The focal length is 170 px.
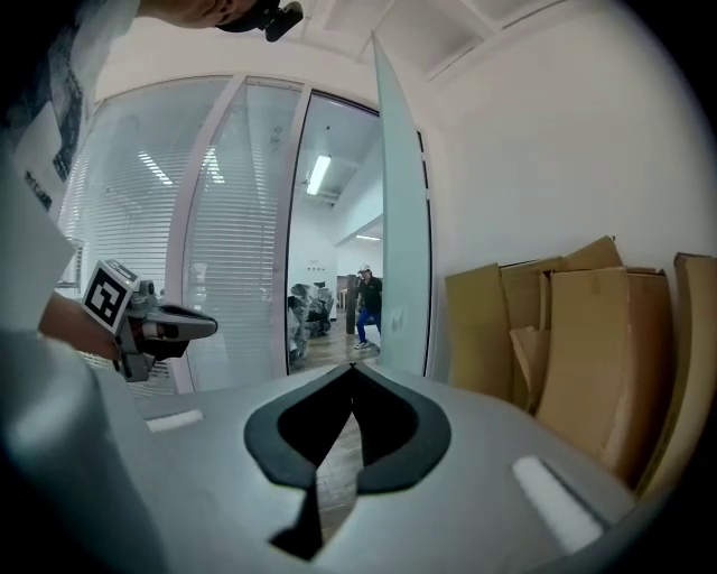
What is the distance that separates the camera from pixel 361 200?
9.084 ft

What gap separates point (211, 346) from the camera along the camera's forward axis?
1.742ft

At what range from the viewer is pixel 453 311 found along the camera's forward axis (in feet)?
2.759

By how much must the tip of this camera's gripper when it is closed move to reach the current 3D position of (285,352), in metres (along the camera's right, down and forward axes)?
(-0.304, 0.252, 0.556)

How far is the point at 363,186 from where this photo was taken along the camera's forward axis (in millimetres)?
2716

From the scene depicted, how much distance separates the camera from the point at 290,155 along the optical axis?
2.152 feet

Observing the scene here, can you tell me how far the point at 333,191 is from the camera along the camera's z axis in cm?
361.9

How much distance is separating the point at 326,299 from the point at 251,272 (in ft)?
7.998

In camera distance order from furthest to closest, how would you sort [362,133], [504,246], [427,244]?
[362,133] → [427,244] → [504,246]

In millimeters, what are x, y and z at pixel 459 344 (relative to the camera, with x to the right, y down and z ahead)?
(528, 327, 769)

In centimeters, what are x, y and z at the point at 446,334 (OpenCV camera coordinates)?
(61.5, 36.9, 106.9)

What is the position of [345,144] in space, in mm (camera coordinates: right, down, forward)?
(-197, -2240, 2317)

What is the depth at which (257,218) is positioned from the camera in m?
0.616

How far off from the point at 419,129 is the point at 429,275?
3.650 ft

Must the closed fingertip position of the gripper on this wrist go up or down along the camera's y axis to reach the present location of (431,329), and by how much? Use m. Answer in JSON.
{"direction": "down", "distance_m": 0.256}

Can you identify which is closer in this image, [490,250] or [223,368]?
[223,368]

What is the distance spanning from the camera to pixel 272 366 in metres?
0.643

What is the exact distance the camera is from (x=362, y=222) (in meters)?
2.723

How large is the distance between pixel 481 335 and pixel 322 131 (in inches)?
121.53

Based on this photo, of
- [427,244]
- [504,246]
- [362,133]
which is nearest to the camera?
[504,246]

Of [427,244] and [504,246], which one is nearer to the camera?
[504,246]

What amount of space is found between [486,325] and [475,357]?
16.3 cm

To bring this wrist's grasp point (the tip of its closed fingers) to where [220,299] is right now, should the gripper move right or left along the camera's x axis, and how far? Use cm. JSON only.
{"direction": "left", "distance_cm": 53.3}

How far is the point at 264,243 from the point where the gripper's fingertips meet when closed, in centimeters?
68.0

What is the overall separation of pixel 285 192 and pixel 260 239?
0.234m

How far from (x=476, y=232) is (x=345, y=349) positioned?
218.9 centimetres
